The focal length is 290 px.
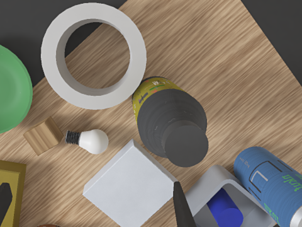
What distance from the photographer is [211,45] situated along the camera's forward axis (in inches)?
13.48

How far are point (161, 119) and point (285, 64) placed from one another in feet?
0.72

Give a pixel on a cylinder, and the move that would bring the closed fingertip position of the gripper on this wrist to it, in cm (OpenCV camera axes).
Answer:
[224,210], offset (11.7, 6.9, 17.9)

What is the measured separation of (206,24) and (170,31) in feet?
0.14

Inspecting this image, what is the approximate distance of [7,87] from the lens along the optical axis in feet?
1.06

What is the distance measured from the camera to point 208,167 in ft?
1.25

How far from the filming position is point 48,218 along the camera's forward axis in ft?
1.22

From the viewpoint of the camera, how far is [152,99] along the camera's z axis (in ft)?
0.77

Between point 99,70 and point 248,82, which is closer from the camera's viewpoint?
point 99,70

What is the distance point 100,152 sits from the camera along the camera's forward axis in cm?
33.3

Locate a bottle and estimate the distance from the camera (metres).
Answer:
(170,122), 0.210 metres

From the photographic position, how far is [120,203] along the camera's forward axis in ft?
1.15

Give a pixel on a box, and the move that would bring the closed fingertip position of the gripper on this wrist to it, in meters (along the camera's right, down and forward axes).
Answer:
(131, 186), offset (0.008, 0.046, 0.190)

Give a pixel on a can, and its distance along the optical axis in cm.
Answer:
(283,190), 28.0 cm

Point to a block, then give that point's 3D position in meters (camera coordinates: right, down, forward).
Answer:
(43,135), at (-0.120, 0.025, 0.315)

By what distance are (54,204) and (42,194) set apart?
0.82 inches

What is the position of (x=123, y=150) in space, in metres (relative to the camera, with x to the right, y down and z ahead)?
(-0.035, 0.045, 0.351)

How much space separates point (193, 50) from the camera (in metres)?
0.34

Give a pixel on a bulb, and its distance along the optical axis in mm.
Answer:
[88,140], 326 mm

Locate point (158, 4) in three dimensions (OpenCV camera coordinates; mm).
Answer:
(8, -122, 324)

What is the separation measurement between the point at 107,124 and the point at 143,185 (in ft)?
0.28
